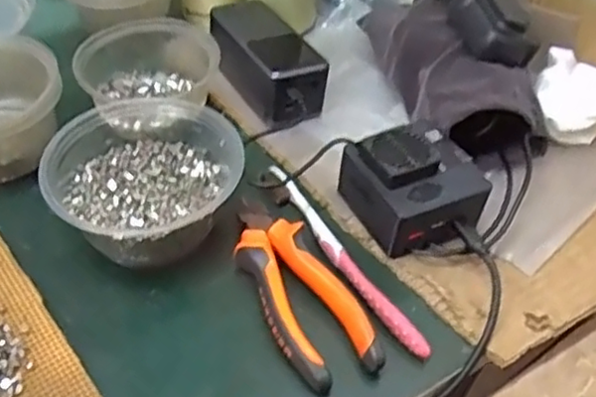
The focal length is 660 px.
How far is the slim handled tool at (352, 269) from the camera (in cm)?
44.8
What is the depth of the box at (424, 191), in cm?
45.6
